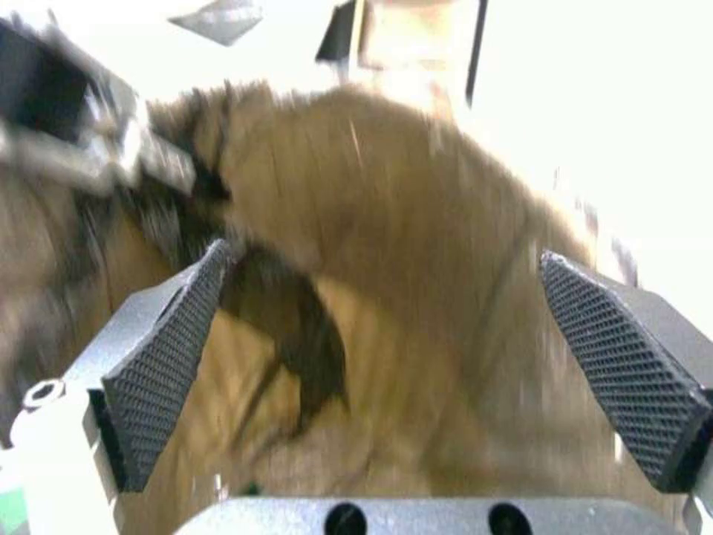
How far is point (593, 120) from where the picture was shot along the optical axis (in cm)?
73.6

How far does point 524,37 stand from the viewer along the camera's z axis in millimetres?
815

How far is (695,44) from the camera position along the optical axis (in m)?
0.637

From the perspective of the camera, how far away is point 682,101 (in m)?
0.650

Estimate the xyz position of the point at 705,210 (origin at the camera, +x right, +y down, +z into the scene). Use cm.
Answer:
(62.0, -7.8, 63.4)

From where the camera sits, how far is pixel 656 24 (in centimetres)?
66.9

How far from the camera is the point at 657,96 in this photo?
2.200 feet

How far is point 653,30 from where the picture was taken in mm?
672

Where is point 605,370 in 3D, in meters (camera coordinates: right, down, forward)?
(0.064, 0.019, 0.091)

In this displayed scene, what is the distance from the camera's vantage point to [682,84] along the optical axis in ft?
2.126

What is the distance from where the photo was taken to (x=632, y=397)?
0.270 feet

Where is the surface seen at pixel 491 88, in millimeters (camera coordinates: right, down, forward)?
(325, -328, 867)
